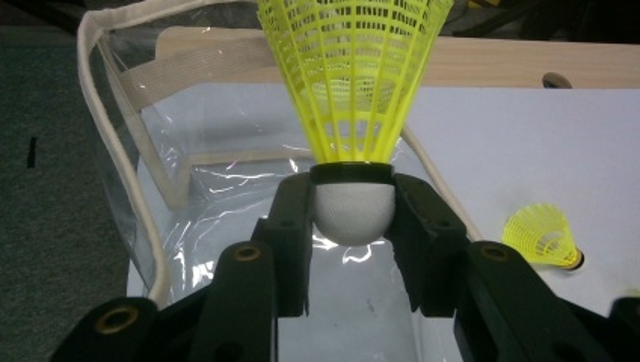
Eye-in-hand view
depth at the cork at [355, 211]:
3.8in
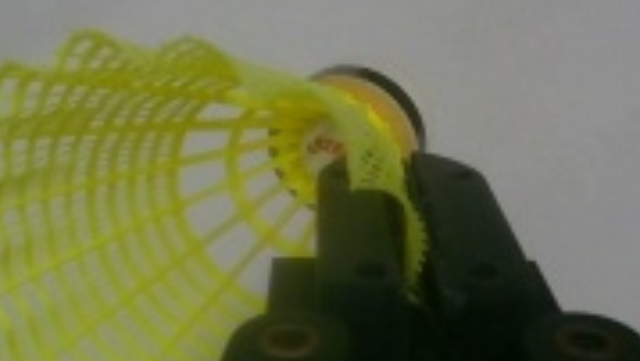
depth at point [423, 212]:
4.0in
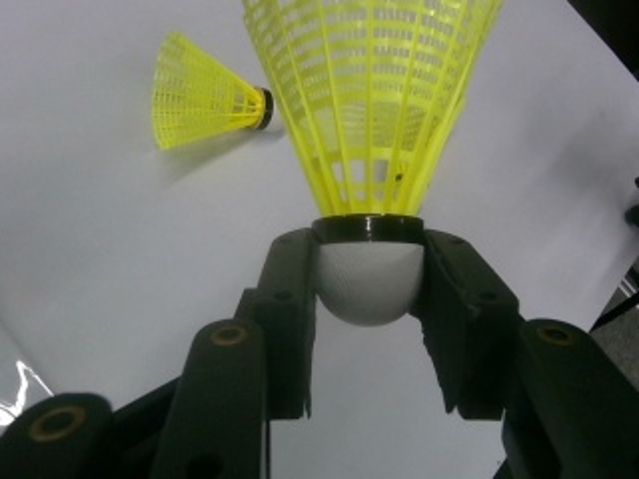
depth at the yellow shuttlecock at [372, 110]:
3.4in
